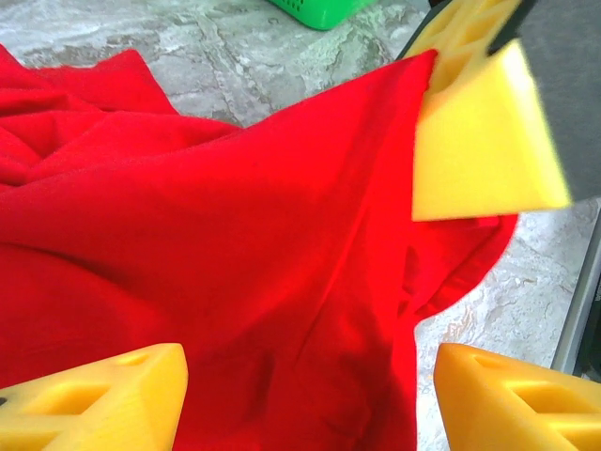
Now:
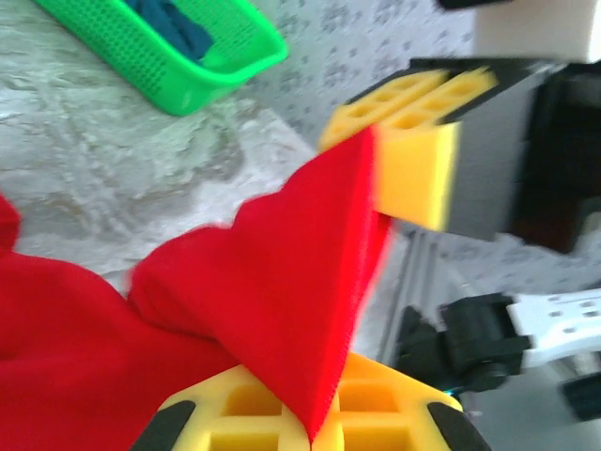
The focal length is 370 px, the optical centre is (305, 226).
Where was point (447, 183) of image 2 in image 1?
moved
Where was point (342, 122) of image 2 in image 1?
moved
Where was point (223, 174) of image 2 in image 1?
hidden
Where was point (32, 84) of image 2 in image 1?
[193, 18]
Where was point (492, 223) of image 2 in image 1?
moved
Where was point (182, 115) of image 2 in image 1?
[327, 29]
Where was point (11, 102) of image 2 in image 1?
[179, 36]
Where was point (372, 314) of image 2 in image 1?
[565, 236]
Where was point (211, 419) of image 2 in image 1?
on the gripper
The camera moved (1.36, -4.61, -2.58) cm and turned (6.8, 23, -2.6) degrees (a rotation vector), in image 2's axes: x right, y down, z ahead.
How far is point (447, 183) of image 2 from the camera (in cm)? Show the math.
Match in image 1: it moved, so can't triangulate
Depth ≈ 11.4 cm
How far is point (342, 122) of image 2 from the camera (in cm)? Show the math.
Match in image 1: it moved, so can't triangulate
Depth ≈ 13.4 cm
